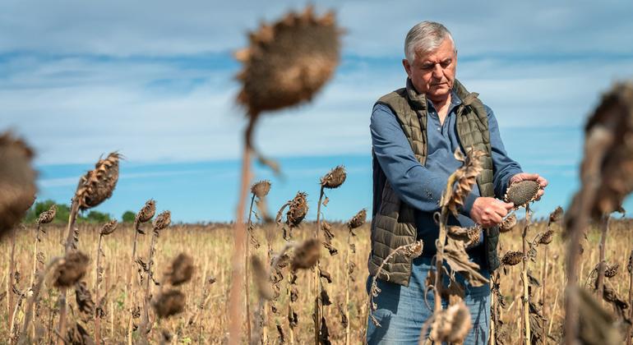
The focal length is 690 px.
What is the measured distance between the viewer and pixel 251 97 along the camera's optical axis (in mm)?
1476

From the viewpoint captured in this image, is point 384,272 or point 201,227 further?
point 201,227

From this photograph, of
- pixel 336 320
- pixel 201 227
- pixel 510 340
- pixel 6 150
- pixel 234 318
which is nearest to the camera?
pixel 234 318

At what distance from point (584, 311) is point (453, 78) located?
320cm

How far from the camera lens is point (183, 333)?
6703 mm

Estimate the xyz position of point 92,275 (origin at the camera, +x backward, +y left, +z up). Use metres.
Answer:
(-10.64, 3.46, -1.59)

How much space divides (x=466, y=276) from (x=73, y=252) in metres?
1.50

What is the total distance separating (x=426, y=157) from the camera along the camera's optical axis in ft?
13.7

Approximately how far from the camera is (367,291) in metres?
4.72

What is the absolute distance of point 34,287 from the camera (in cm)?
418

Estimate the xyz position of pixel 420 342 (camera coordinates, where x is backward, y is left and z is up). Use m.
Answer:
(-2.18, -0.33, -0.54)

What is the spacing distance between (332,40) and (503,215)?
206 cm

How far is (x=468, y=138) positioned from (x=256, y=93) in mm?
2998

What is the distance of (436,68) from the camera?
4133 millimetres

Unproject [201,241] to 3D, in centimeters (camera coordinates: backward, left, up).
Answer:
(-1554, 259, -157)

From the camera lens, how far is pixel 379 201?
4520 mm

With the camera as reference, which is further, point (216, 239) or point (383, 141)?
point (216, 239)

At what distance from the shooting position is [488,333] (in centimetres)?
468

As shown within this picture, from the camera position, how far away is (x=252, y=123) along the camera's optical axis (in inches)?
58.5

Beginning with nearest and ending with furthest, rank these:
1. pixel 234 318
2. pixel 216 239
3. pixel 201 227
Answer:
pixel 234 318
pixel 216 239
pixel 201 227

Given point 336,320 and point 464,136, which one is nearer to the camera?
point 464,136

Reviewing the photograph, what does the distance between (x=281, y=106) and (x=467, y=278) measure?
5.07ft

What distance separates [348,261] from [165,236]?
12.1 m
